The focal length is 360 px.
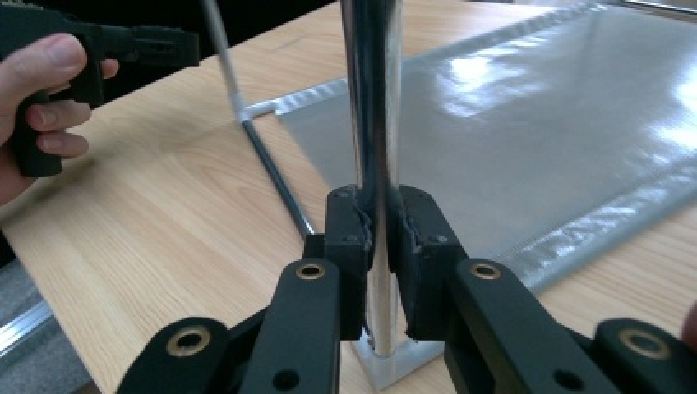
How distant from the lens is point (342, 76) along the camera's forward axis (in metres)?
0.378

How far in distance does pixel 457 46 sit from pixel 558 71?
0.368ft

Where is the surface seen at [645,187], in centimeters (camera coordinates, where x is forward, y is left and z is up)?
(20.9, -17.6, 0.5)

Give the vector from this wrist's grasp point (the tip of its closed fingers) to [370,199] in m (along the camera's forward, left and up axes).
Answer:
(-0.029, 0.004, 0.006)

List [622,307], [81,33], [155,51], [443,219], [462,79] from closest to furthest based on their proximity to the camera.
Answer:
[443,219], [622,307], [81,33], [155,51], [462,79]

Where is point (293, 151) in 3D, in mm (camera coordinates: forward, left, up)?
(282, 43, 35)

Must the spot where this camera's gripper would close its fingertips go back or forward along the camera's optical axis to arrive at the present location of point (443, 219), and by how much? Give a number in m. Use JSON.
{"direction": "back", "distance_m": 0.029}

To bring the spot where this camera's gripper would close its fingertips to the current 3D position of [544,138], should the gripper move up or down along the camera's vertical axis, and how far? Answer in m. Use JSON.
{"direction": "up", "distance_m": 0.048}

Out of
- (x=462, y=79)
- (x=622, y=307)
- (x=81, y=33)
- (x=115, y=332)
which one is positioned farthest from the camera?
(x=462, y=79)

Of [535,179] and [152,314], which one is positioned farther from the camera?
[535,179]

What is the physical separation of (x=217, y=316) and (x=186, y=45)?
18.9cm

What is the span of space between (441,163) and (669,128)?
0.526ft

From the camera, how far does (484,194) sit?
221 millimetres

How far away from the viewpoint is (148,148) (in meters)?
0.312

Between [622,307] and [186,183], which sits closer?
[622,307]

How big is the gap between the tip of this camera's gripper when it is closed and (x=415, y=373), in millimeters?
75

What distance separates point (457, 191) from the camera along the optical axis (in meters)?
0.227

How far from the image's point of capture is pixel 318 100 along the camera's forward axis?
1.120ft

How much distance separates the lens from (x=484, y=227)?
0.663 feet

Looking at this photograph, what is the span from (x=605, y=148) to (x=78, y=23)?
343 millimetres

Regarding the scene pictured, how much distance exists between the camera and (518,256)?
0.605 ft

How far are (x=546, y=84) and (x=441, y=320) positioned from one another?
0.310m

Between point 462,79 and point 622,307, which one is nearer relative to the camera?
point 622,307

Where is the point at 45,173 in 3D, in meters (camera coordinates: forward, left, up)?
(0.263, 0.224, 0.017)

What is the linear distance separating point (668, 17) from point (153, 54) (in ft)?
1.696

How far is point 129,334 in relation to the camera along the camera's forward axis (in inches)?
7.02

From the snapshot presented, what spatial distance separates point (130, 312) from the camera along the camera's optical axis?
0.188 m
